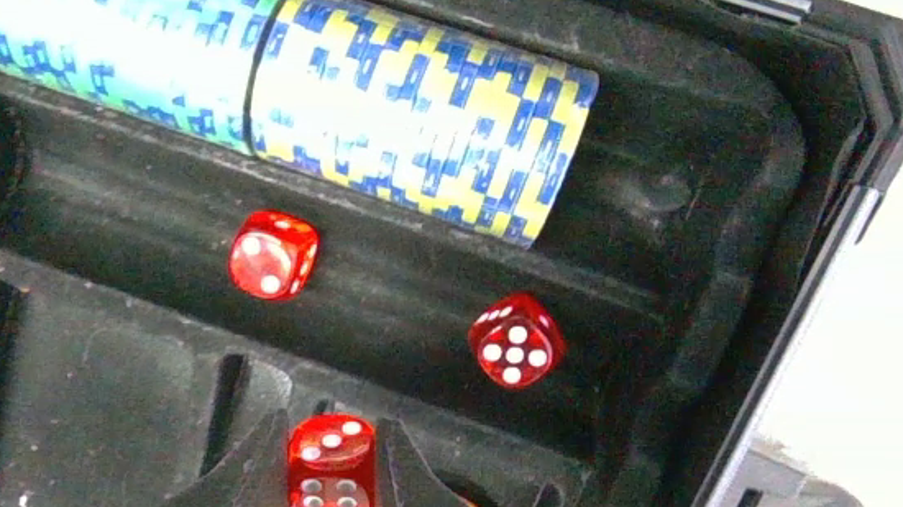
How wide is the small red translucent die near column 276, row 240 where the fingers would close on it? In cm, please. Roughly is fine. Roughly 2 cm.
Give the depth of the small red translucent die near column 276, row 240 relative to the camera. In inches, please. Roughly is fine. Roughly 7 in.
